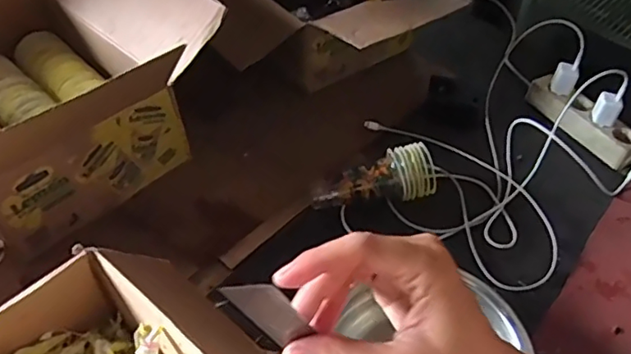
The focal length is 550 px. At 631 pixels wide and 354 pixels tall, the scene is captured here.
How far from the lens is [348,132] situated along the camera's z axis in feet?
2.803

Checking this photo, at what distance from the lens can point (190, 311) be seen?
1.852 feet

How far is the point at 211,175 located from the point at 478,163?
38.2 cm

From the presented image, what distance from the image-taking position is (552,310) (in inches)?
25.25

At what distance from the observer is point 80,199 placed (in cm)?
70.8

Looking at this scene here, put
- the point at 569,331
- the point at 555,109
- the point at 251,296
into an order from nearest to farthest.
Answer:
the point at 569,331, the point at 251,296, the point at 555,109

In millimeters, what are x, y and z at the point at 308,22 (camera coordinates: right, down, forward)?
(-7, -224, 812)

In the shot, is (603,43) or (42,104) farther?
(603,43)

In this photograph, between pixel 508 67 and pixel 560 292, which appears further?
pixel 508 67

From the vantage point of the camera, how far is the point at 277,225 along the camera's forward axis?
2.388 ft

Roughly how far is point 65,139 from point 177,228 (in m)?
0.172

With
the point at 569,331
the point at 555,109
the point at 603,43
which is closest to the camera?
the point at 569,331

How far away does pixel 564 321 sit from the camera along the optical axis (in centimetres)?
62.8

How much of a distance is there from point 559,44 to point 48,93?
792 millimetres

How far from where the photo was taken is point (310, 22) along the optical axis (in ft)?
2.657

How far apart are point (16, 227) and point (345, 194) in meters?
0.377

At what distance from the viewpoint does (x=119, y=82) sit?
2.174 ft

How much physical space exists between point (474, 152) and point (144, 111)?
1.501ft

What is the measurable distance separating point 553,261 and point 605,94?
301 millimetres

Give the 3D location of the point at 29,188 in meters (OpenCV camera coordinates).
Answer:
(-0.310, 0.013, 0.654)

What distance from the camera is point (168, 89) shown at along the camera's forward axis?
722 mm

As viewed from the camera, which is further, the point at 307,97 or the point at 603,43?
the point at 603,43

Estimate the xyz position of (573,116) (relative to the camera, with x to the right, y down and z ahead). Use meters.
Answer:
(0.407, -0.095, 0.830)
